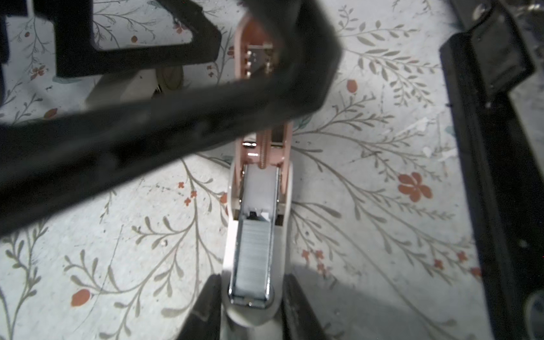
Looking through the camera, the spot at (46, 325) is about 10.2 cm away.
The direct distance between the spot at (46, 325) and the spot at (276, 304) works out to 11.9 cm.
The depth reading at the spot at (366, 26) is 14.9 cm.
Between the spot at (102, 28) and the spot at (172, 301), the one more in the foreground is the spot at (172, 301).
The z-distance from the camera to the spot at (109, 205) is 12.1 cm.
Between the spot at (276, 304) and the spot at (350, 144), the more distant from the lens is the spot at (350, 144).
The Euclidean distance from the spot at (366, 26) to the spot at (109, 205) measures 19.6 cm.
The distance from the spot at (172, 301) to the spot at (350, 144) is 11.7 cm.
